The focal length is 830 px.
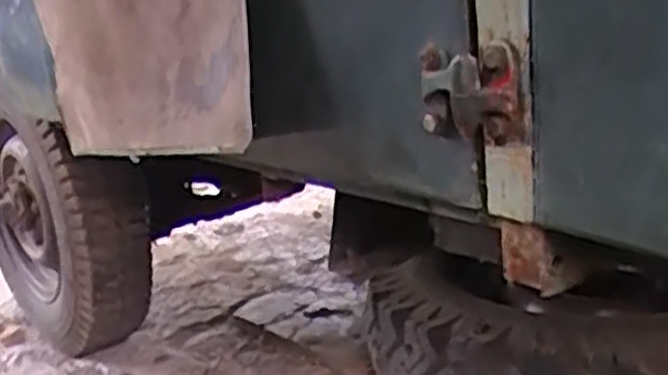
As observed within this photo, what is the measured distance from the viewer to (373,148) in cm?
68.7

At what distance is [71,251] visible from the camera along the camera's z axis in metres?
1.493

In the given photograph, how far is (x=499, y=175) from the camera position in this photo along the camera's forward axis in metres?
0.588

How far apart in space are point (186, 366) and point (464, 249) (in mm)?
1114

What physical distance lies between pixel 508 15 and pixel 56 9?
0.684m

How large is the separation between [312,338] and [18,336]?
748mm

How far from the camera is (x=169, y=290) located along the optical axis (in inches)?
80.36

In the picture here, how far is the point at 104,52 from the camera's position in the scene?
3.177 feet

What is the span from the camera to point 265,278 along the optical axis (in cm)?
209.5

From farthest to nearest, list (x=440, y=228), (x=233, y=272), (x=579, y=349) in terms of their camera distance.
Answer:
(x=233, y=272) → (x=579, y=349) → (x=440, y=228)

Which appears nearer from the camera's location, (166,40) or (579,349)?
(166,40)

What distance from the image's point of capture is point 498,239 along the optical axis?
0.628 m

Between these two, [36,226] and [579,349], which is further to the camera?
[36,226]

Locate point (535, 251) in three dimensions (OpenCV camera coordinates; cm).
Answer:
(14.5, 4.6, 59.6)

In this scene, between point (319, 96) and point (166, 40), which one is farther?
point (166, 40)

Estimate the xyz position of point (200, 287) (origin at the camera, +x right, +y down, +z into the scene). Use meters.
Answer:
(-0.330, 0.248, 2.043)

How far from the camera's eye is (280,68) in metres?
0.747

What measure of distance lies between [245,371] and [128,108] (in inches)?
33.45

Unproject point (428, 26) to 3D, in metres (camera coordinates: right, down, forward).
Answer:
(0.064, -0.109, 0.563)

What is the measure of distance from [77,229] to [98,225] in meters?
0.039

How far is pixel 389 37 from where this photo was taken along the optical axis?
609mm

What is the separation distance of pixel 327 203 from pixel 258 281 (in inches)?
22.37

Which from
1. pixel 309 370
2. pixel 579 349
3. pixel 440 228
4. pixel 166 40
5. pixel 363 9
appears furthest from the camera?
pixel 309 370
